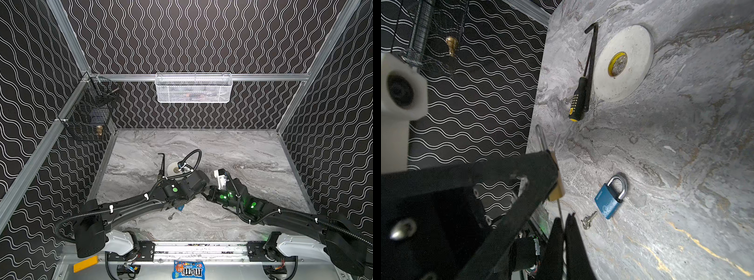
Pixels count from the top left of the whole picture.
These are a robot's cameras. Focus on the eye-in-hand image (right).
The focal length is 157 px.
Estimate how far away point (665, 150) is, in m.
0.195
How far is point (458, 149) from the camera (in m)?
0.559
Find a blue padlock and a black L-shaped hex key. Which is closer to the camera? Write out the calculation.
Blue padlock: at (609, 201), depth ≈ 23.6 cm
Black L-shaped hex key: at (592, 60), depth ≈ 34.7 cm
Comparison: 23.6 < 34.7
Closer to the camera: blue padlock
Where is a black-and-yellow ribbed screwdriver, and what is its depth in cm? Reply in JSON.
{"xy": [577, 101], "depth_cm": 33.6}
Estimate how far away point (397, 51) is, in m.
0.463
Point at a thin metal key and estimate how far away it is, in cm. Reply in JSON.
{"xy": [586, 223], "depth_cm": 28.1}
